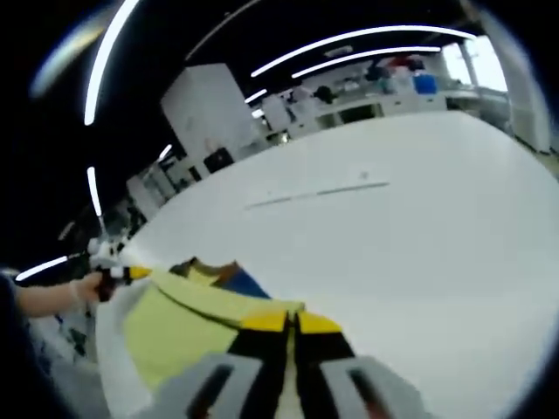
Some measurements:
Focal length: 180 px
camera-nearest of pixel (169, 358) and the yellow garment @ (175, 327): Pixel (169, 358).
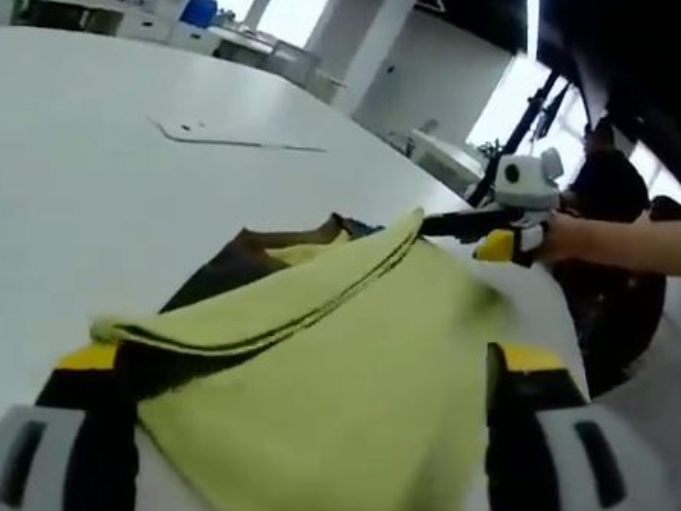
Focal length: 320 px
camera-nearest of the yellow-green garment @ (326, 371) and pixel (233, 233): The yellow-green garment @ (326, 371).
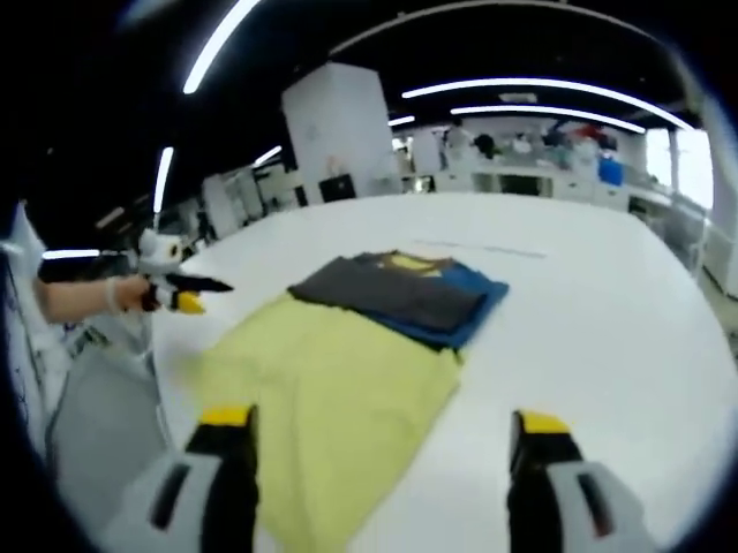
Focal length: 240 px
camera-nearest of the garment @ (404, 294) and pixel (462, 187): The garment @ (404, 294).
